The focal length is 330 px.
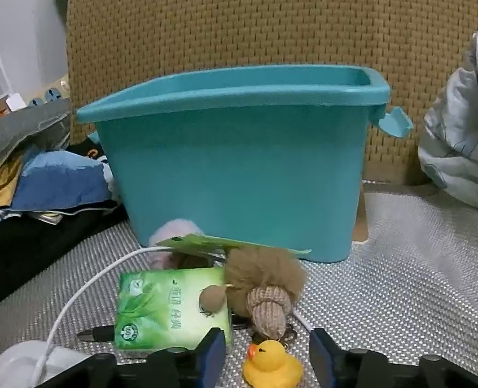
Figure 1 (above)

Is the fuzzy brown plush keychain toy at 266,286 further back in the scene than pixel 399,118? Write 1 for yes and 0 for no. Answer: 0
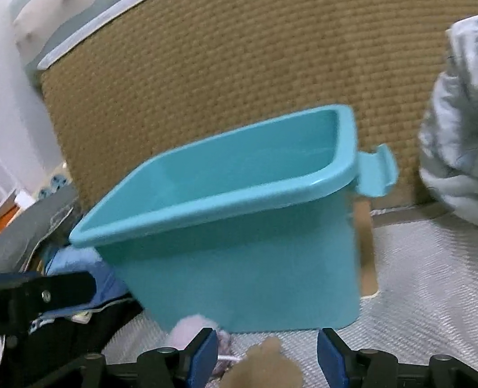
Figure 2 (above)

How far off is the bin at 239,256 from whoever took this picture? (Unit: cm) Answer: 25.0
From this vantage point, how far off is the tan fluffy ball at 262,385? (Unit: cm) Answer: 19.4
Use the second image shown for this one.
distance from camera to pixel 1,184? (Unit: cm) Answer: 68.5
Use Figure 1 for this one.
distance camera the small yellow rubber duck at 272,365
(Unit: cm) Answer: 16.8
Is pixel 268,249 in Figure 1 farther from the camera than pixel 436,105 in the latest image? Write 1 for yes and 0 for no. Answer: 0
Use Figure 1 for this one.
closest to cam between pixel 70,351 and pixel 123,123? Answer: pixel 70,351
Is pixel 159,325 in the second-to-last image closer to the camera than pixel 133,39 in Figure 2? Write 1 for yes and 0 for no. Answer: 1
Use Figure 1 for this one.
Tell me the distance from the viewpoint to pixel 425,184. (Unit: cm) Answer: 40.7
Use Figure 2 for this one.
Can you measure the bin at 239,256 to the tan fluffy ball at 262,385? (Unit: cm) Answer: 9.7
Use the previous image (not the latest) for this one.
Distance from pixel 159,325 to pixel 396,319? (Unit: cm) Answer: 16.4
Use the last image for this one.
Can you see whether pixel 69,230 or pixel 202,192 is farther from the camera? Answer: pixel 69,230
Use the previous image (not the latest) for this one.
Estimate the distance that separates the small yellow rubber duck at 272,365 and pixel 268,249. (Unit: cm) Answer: 7.8
